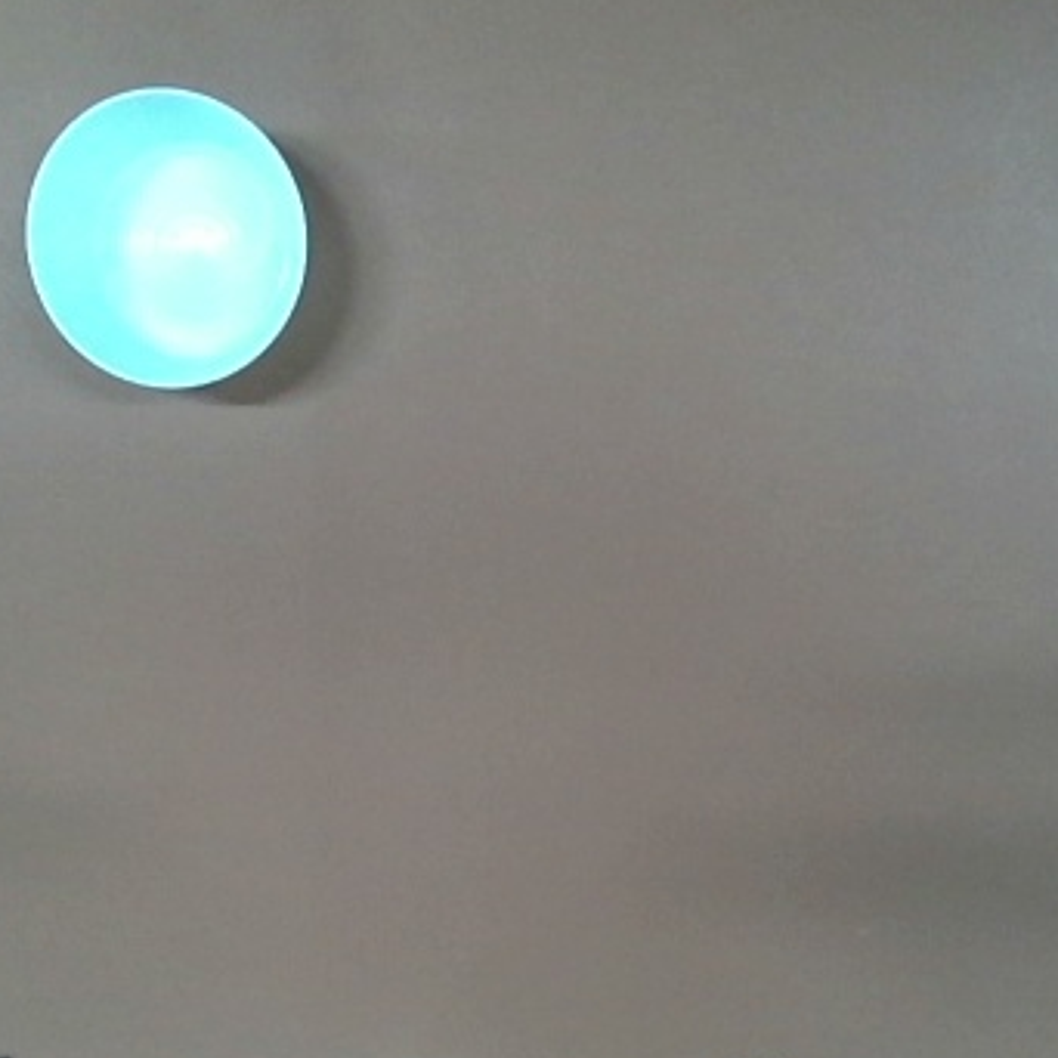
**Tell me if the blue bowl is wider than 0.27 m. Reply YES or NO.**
NO

